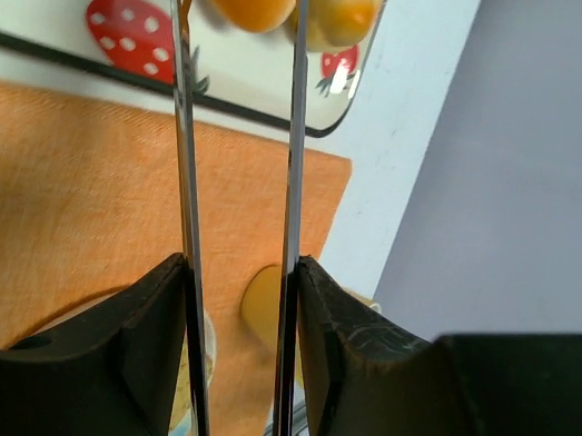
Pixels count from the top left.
What distance is pixel x=117, y=434 from the camera at? No need to be exact. Say it as you would aloud.

eight centimetres

Which of pixel x=319, y=324 and pixel x=566, y=236 is the camera farther from?

pixel x=566, y=236

In this image, which is closer: pixel x=575, y=177 or pixel x=223, y=83?

pixel x=223, y=83

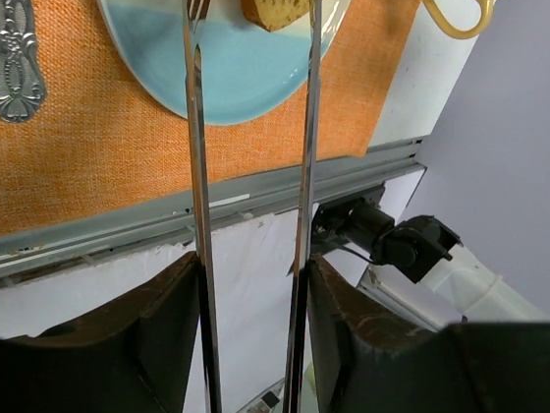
What distance is pixel x=270, y=220 from the camera at? No need to be exact. Say it as you would aloud.

forty-two centimetres

Which of pixel x=364, y=277 and pixel x=257, y=42 is the camera farther from?

pixel x=364, y=277

In this image, which is closer: pixel x=460, y=76 or pixel x=135, y=393?

pixel x=135, y=393

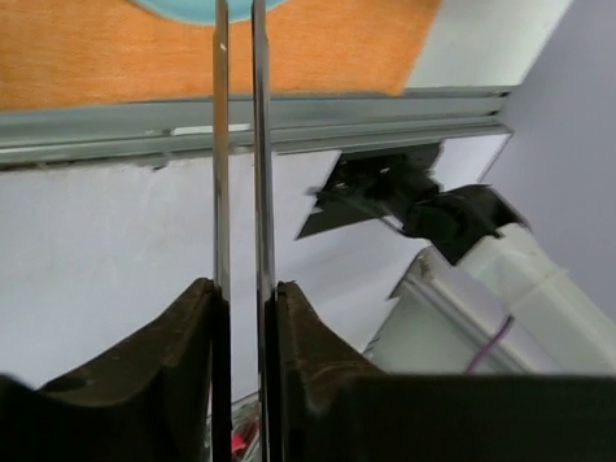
What distance is pixel x=475, y=244 from the camera at? No need to be exact. Say it as you would aloud.

fifty-three centimetres

Which of pixel x=189, y=252 and pixel x=589, y=183 is the camera farther from?

pixel x=589, y=183

In this image, which is closer: pixel x=129, y=142 or pixel x=579, y=174?

pixel x=129, y=142

